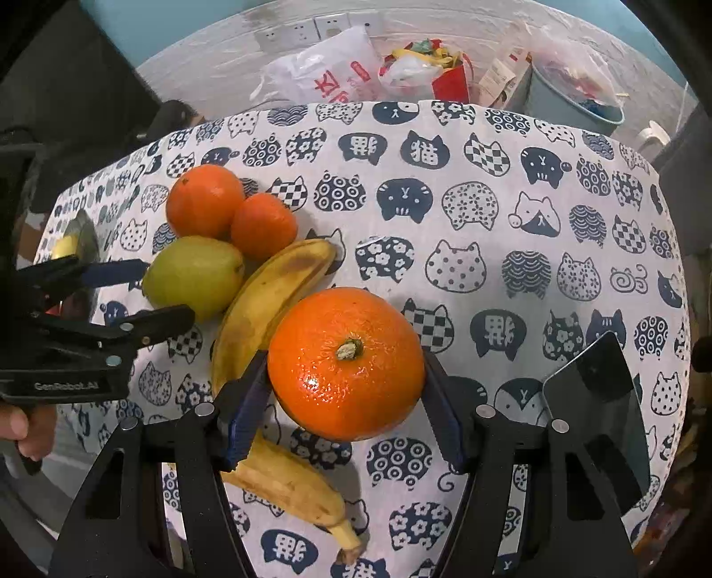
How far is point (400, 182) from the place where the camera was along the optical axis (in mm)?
191

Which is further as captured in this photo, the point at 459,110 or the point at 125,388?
the point at 459,110

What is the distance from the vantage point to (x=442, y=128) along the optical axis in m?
0.181

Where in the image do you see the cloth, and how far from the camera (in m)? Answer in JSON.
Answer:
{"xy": [489, 200], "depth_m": 0.170}

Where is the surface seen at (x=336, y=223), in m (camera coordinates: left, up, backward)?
(0.006, 0.046, -0.195)

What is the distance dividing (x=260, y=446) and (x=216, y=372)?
5.3 cm

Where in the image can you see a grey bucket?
(574, 93)

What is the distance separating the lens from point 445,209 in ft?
0.594

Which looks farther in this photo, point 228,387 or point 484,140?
point 484,140

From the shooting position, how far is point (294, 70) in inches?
18.68

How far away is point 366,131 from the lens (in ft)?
0.652

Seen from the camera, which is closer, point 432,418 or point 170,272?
point 432,418

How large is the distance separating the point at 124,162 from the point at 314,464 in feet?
1.522

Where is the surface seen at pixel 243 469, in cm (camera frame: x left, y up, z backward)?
(5.5, -9.8, -11.8)

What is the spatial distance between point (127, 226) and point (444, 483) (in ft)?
1.206

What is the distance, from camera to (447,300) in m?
0.169

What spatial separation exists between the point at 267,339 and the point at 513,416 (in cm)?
16.3

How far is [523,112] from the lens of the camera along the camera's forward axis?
45.0 cm

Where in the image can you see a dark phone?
(600, 413)

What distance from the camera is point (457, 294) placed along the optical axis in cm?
16.9
